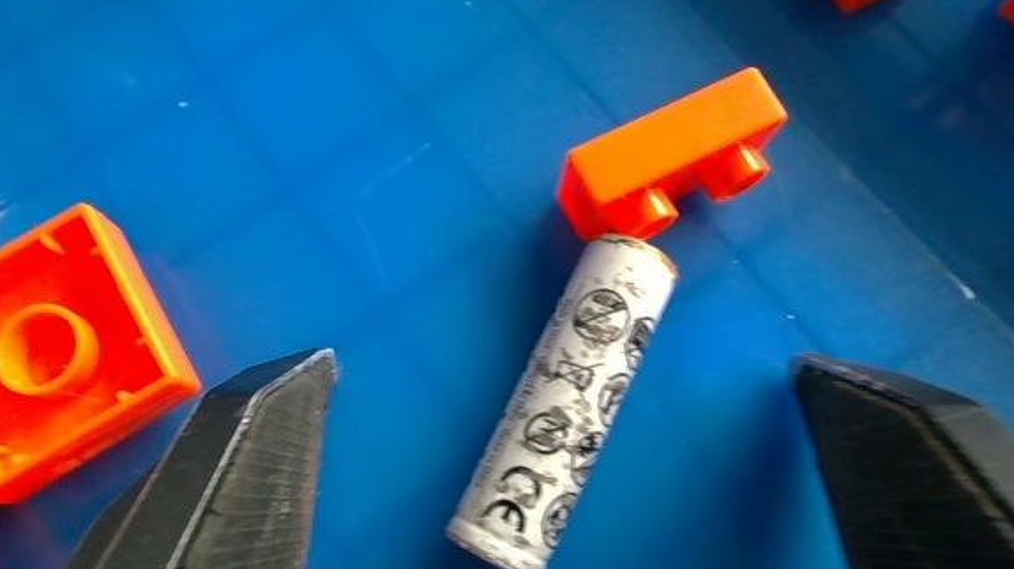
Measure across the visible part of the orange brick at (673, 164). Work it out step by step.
True size ≈ 3.6 cm
Opposite edges: (565, 215), (784, 112)
Apparent size = √((784 − 565)² + (215 − 112)²) = 242 px
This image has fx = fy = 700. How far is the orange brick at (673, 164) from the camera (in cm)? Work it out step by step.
Distance = focal length × true size ÷ apparent size = 700 × 3.6 ÷ 242 = 10.4 cm
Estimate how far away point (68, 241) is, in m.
0.107
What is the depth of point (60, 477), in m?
0.109
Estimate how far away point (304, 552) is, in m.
0.083
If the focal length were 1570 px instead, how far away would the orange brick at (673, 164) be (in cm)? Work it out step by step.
Distance = focal length × true size ÷ apparent size = 1570 × 3.6 ÷ 242 = 23.4 cm
